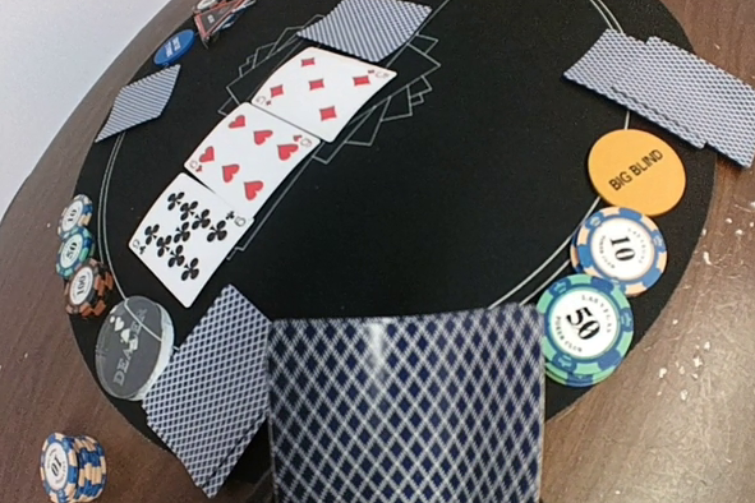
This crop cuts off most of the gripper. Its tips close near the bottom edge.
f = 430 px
The left-right offset of the card at (x=192, y=229) with respect to the end effector is 120 mm to the left.
Depth-wise, along the approach, the card at (x=192, y=229) lies in front of the fingers by 160 mm.
In the plane at right angles to the fingers, the tool must move to align with the blue disc at (x=178, y=45) by 209 mm to the left and 135 mm up.
The TCP must translate sideways to align with the orange disc at (x=635, y=169), by 112 mm to the right.
In the wrist camera image, the vertical offset of the card at (x=192, y=229) from the gripper's pointing line is 7 mm up.
In the wrist view, the vertical jog that puts the tool tip in line with the orange disc at (x=635, y=169) is 54 mm up.
Ignoring sideways offset, the blue disc at (x=178, y=45) is ahead of the fingertips along the tool axis by 337 mm.
